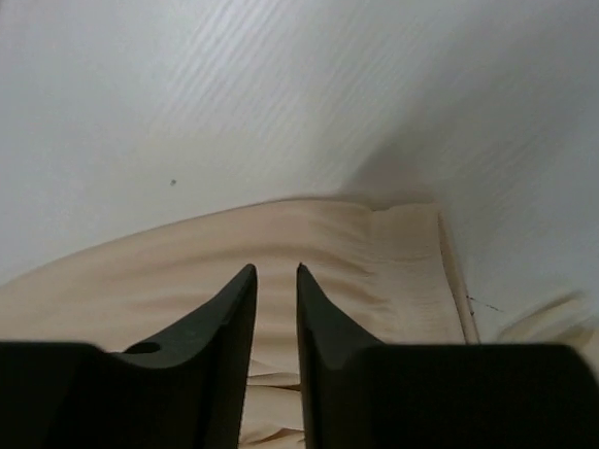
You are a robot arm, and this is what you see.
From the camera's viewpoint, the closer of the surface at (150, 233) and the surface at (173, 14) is the surface at (173, 14).
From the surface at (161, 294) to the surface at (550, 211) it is 22.5 cm.
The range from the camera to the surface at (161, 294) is 25.7 cm.
